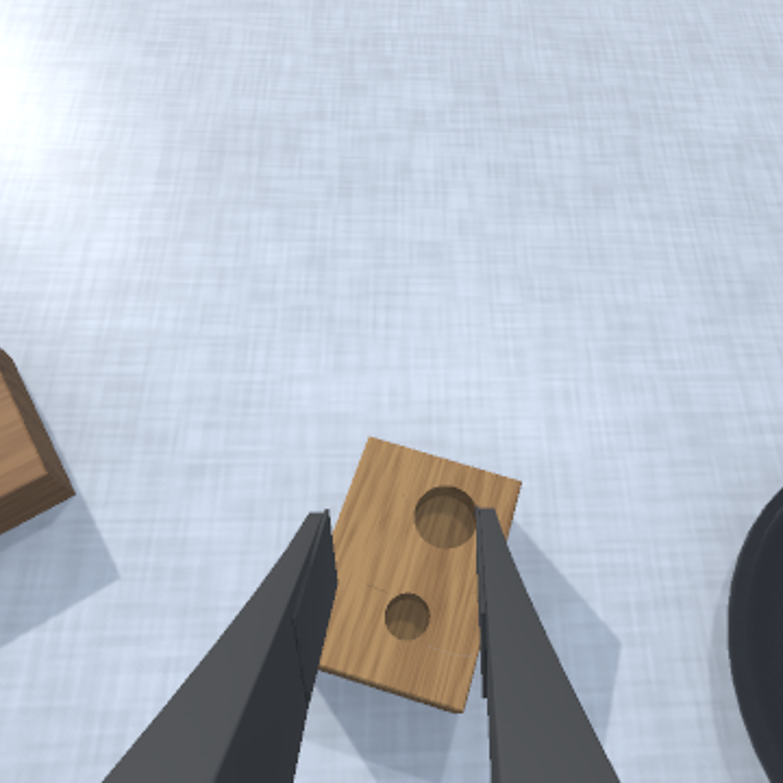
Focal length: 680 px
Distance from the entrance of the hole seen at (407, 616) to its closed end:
10 millimeters
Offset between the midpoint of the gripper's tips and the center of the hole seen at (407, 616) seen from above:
2 millimeters
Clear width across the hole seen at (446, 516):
18 millimeters
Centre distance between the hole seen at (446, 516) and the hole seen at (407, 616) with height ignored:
28 millimeters
